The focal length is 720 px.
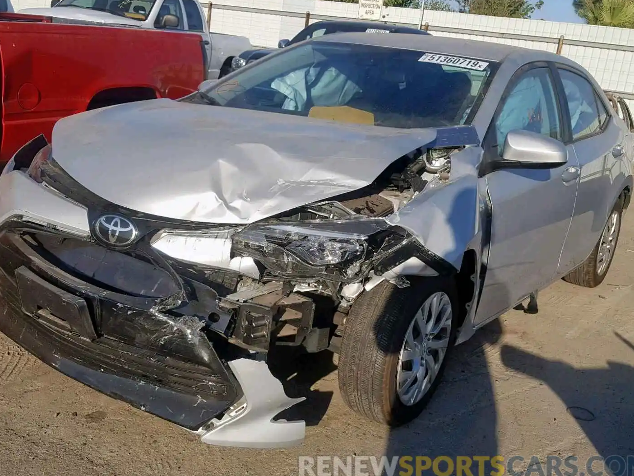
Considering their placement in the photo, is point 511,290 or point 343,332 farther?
point 511,290

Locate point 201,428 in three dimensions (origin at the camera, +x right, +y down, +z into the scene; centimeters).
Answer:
(-42, 68, 259)

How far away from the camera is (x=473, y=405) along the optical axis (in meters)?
3.55

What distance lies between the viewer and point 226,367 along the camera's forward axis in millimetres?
2571

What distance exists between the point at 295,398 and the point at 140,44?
157 inches

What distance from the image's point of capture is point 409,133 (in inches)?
131

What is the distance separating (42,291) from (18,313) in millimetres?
299

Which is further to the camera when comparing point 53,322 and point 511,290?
point 511,290

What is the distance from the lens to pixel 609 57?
1395 centimetres

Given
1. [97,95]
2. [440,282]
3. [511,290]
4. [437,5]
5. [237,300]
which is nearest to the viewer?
[237,300]

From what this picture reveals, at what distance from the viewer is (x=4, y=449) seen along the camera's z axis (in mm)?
2808

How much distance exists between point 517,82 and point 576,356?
65.0 inches

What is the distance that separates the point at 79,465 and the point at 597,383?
2.73 m

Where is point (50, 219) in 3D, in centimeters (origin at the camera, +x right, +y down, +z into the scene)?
(-109, -7, 293)

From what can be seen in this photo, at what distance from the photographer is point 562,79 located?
448 centimetres

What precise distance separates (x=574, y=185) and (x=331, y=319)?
76.7 inches

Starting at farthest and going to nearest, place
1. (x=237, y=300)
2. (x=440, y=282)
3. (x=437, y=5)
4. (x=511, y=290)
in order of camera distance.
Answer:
(x=437, y=5) > (x=511, y=290) > (x=440, y=282) > (x=237, y=300)

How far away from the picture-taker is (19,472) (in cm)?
268

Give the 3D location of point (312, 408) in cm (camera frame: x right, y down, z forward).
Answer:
(-2, 78, 331)

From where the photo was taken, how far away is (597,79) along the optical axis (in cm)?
1399

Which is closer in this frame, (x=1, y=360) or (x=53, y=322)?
(x=53, y=322)

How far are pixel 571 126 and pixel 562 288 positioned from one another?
1594 millimetres

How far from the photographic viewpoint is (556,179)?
3.95 metres
